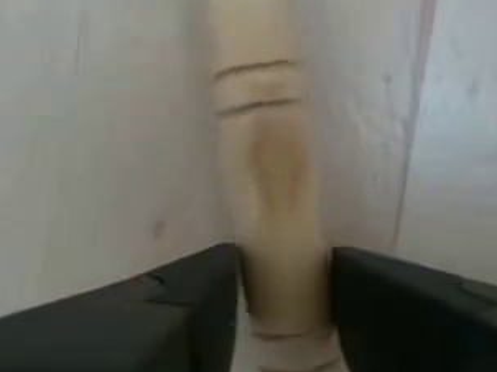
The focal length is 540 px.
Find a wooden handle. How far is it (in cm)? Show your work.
Position in the image: (259, 81)
Endpoints: (221, 163), (314, 151)
Size in pixels = √((314 − 221)² + (163 − 151)²) = 94 px
True size ≈ 1.8 cm
Depth = focal length × true size / size in pixels = 540 × 1.8 / 94 = 10.3 cm
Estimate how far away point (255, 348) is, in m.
0.108
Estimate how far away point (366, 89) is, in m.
0.110
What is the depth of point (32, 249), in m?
0.115
